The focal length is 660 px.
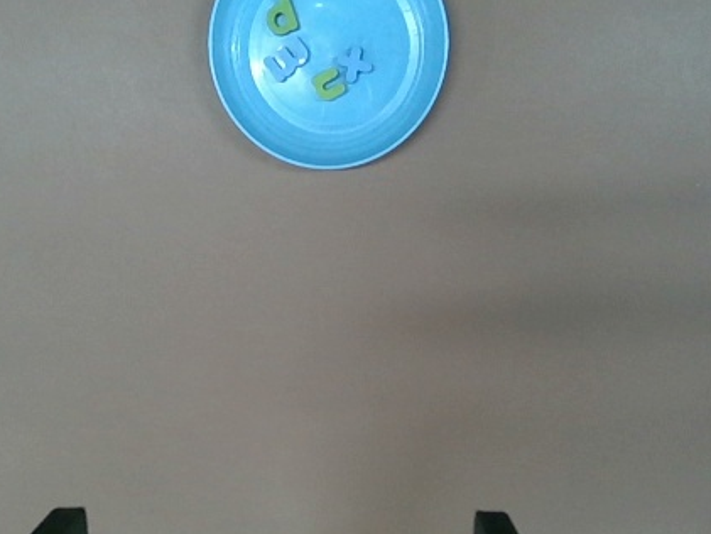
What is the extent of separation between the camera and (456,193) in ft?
1.98

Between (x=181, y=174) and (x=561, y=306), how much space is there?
1.226 feet

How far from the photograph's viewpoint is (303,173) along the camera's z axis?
595 mm

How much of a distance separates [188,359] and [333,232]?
188 millimetres

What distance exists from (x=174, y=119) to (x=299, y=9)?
14.4cm

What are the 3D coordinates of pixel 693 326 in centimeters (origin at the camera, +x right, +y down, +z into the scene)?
(32.0, 5.7, 63.3)

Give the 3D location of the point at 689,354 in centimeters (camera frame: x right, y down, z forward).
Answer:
(32.0, 8.4, 63.8)

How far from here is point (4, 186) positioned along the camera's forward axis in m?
0.59

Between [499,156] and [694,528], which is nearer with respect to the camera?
[499,156]

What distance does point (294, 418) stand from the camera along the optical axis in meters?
0.64

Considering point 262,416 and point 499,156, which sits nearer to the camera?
point 499,156

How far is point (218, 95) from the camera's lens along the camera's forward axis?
58.1 centimetres

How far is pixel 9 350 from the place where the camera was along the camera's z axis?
0.62m

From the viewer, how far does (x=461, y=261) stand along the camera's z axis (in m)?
0.61

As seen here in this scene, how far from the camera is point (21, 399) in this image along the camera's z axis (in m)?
0.63

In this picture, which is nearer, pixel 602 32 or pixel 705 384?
pixel 602 32

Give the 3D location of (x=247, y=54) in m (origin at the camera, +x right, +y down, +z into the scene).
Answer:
(-0.093, -0.182, 0.568)

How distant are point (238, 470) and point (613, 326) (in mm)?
394

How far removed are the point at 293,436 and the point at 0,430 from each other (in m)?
0.30

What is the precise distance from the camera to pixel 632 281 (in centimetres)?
62.3

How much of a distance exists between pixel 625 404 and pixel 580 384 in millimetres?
51
